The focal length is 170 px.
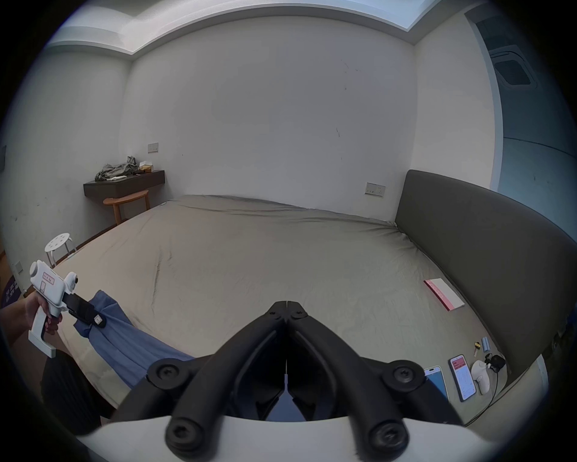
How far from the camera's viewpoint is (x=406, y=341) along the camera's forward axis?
0.360 meters

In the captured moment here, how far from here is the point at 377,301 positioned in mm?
520

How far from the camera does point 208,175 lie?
1381 millimetres

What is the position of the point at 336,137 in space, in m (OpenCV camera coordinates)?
(0.373, -0.722, 1.170)

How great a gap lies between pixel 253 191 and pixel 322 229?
707 millimetres

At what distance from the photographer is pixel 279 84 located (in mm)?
1032

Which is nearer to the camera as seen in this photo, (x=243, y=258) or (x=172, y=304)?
(x=172, y=304)

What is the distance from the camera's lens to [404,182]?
1227 millimetres

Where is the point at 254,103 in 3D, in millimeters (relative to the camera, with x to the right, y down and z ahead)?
(-275, -1017, 1111)

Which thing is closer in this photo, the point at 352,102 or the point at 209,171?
the point at 352,102

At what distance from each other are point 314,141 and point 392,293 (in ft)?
3.774

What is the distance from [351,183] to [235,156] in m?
0.979

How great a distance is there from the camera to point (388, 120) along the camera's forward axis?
3.428 feet

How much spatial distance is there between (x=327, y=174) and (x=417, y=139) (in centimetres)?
86.8

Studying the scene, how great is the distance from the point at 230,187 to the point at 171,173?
0.688 meters

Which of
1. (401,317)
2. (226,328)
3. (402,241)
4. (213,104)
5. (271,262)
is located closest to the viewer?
(226,328)

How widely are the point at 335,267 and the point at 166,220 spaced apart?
1.012m

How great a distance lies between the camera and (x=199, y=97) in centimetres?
109.0

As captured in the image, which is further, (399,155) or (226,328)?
(399,155)

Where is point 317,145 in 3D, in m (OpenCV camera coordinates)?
(0.221, -0.661, 1.213)

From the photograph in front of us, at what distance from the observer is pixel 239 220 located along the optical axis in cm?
102.7

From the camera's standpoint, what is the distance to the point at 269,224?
3.341ft

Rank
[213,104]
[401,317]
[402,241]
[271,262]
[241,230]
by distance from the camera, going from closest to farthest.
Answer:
[401,317] < [271,262] < [241,230] < [402,241] < [213,104]
